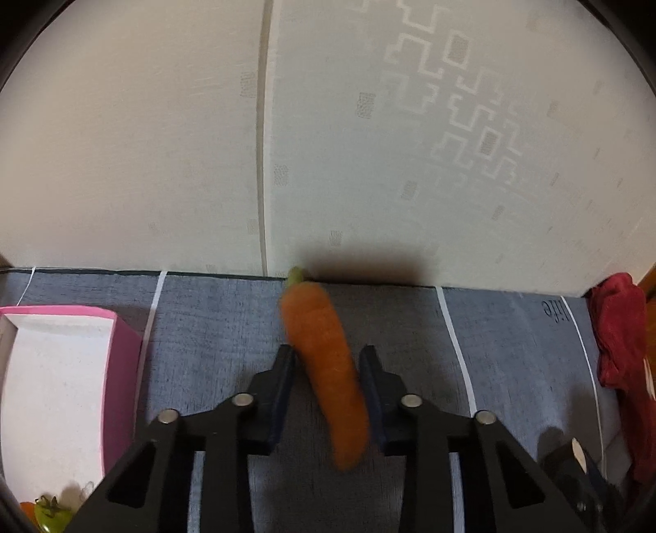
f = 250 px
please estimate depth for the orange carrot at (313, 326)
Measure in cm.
11.7 centimetres.
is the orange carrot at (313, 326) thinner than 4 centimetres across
yes
